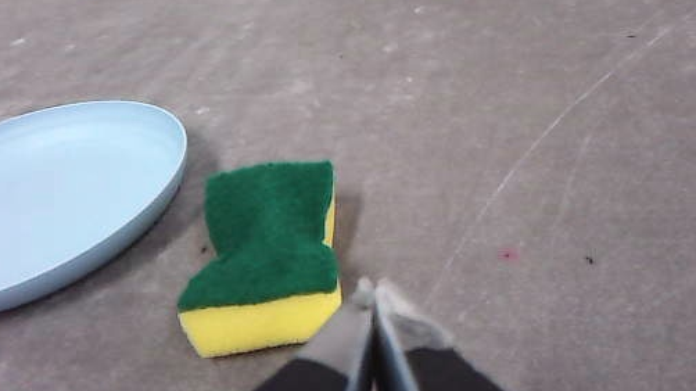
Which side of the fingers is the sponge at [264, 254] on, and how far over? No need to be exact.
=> Left 0.05 m
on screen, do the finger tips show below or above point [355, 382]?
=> Above
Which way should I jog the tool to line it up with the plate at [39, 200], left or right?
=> Left
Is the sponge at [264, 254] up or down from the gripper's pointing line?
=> Down
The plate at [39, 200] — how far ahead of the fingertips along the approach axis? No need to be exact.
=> Around 0.24 m
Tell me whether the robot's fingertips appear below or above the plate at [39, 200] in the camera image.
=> Below
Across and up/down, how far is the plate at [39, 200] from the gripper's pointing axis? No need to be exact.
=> Left 0.21 m / down 0.08 m
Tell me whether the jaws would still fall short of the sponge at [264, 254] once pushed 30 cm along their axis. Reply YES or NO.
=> NO
